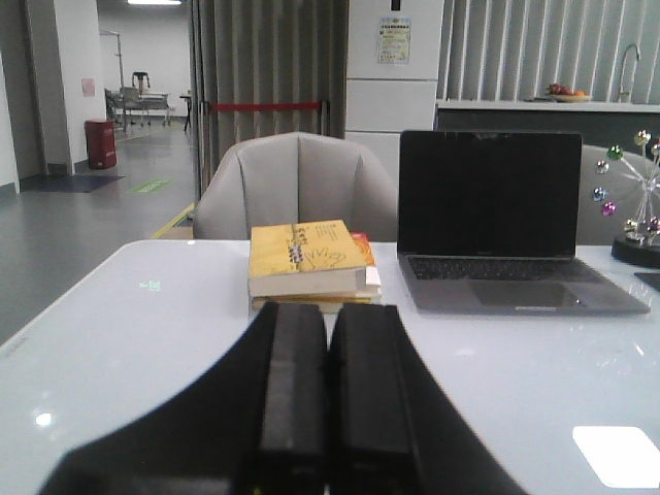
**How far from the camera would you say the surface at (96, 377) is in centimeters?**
50.1

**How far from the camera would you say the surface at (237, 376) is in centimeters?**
8.6

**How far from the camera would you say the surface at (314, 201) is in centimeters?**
122.2

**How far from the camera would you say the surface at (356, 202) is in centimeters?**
118.9

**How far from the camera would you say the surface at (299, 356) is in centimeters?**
9.6

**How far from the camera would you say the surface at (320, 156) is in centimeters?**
121.4

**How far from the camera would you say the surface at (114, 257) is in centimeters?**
83.4

